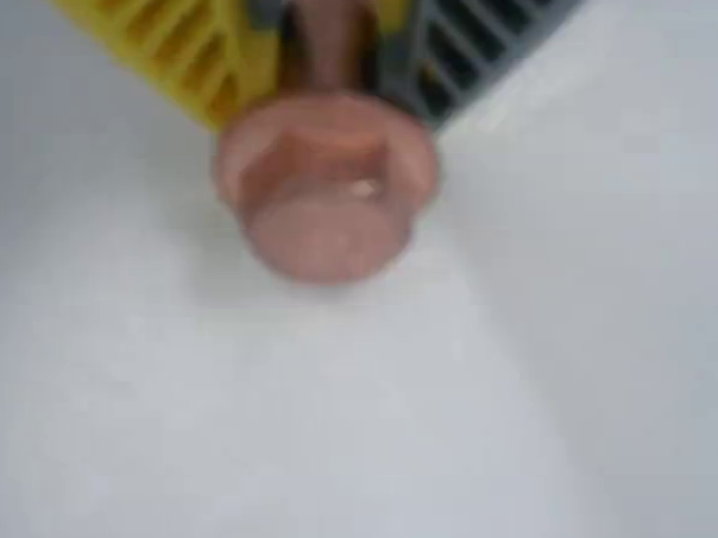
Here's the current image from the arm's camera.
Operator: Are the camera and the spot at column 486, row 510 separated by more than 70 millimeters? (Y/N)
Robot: Y
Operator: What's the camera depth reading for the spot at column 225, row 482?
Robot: approx. 149 millimeters
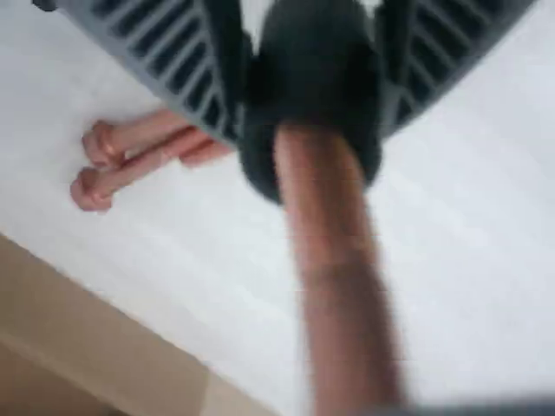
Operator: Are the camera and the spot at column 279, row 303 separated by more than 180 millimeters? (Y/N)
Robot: Y
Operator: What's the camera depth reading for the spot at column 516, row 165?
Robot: approx. 307 millimeters
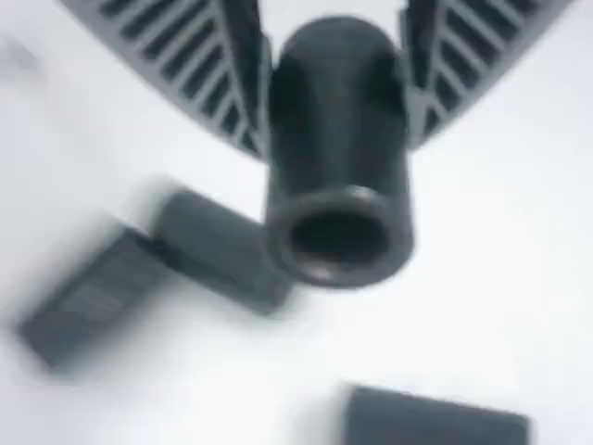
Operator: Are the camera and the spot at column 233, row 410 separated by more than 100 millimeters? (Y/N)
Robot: Y
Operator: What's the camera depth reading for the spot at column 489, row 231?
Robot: approx. 218 millimeters
